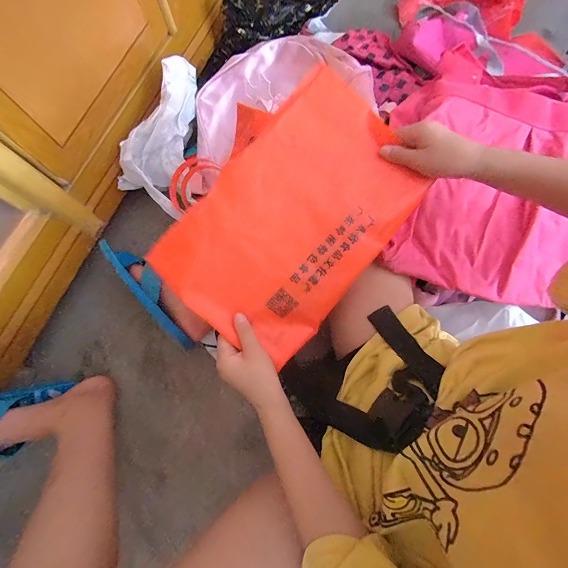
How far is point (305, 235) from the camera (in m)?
0.327
